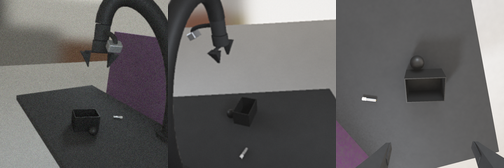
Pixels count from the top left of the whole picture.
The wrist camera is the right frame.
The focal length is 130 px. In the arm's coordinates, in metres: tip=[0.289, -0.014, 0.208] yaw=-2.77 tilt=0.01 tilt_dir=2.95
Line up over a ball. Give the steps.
Ball: at (417, 62)
Spot straight below the gripper: (421, 62)
Error right in the picture ≈ -0.013 m
Error up in the picture ≈ 0.002 m
Picture right, in the arm's axes = (cos(yaw), sin(yaw)) = (cos(-2.77), sin(-2.77)) = (-0.932, -0.363)
Picture up, in the arm's axes = (-sin(yaw), cos(yaw)) = (0.363, -0.932)
Move = error right · picture right + error up · picture up = -0.013 · (-0.932, -0.363) + 0.002 · (0.363, -0.932) = (0.013, 0.003) m
Goal = tip + move = (0.289, -0.014) + (0.013, 0.003) = (0.302, -0.011) m
Length of the move = √(0.013² + 0.003²) = 0.013 m
Already lined up (within 0.02 m)? 0.013 < 0.02, so yes
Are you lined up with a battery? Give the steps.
Battery: at (369, 99)
Spot straight below the gripper: (421, 62)
Error right in the picture ≈ -0.170 m
Error up in the picture ≈ -0.126 m
Picture right, in the arm's axes = (cos(yaw), sin(yaw)) = (cos(-2.77), sin(-2.77)) = (-0.932, -0.363)
Picture up, in the arm's axes = (-sin(yaw), cos(yaw)) = (0.363, -0.932)
Move = error right · picture right + error up · picture up = -0.170 · (-0.932, -0.363) + (-0.126) · (0.363, -0.932) = (0.113, 0.179) m
Goal = tip + move = (0.289, -0.014) + (0.113, 0.179) = (0.402, 0.165) m
Length of the move = √(0.113² + 0.179²) = 0.212 m
Lined up (within 0.02 m)? 0.212 ≥ 0.02, so no
